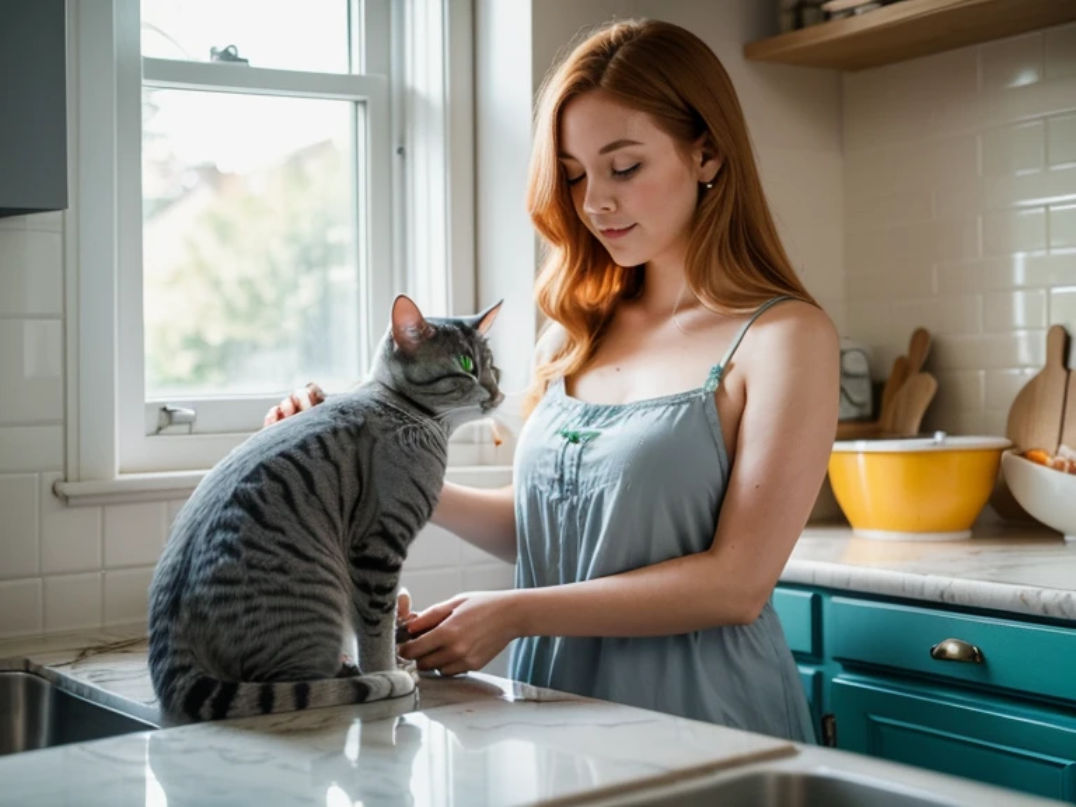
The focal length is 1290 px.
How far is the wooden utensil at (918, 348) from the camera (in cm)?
277.0
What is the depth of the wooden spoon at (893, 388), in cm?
280.3
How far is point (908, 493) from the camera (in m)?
2.43
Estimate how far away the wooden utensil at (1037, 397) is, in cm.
251.8
